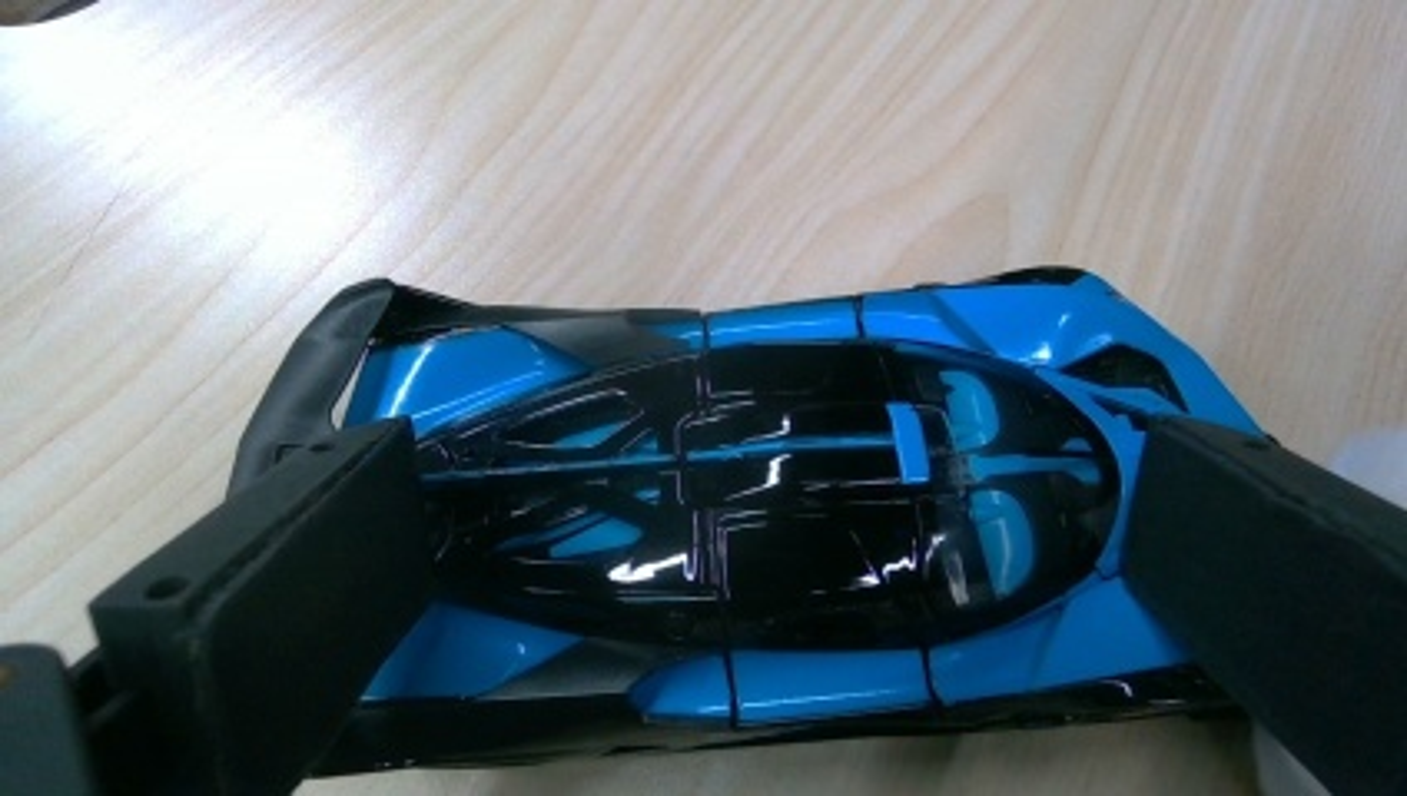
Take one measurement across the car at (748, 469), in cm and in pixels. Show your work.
Actual size ≈ 5.4 cm
Endpoints: (741, 309), (761, 740)
Size in pixels = √((761 - 741)² + (740 - 309)²) = 431 px
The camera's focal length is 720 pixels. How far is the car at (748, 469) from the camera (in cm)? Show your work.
Distance from the camera = focal length · actual size / size in pixels = 720 · 5.4 / 431 = 9.0 cm
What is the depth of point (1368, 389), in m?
0.132
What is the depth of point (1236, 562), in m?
0.069
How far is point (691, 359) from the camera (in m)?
0.091
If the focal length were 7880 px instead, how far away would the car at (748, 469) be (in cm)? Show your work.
Distance from the camera = focal length · actual size / size in pixels = 7880 · 5.4 / 431 = 98.7 cm
